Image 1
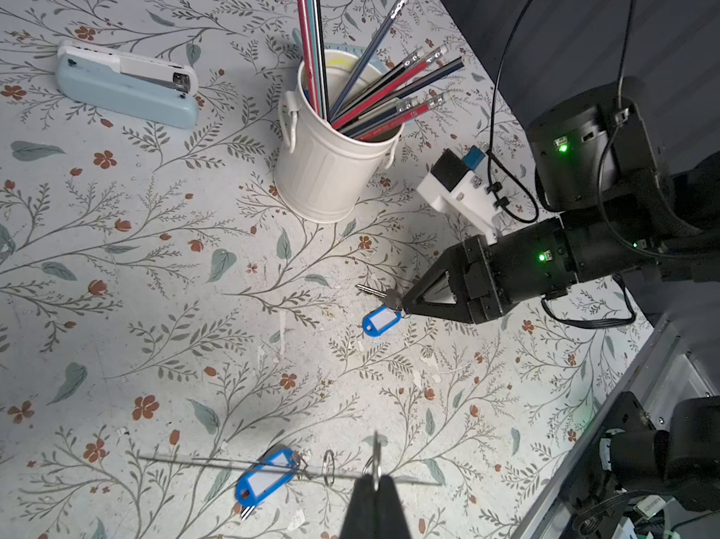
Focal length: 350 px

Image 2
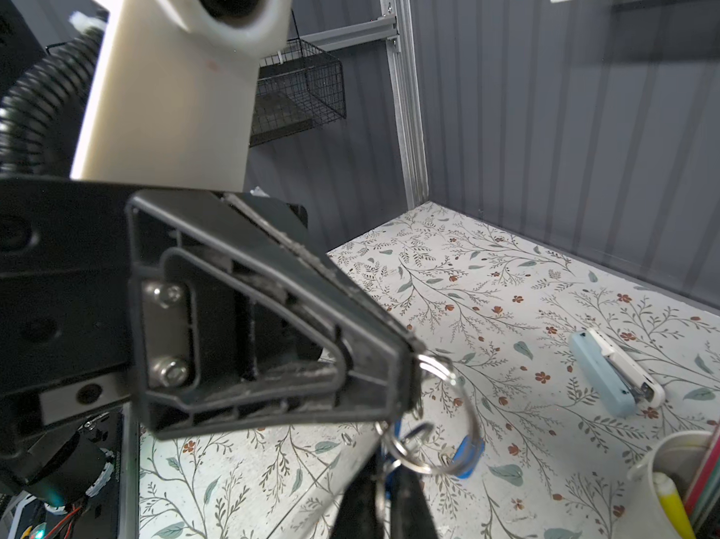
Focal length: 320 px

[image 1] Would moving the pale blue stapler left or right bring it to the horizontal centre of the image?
Right.
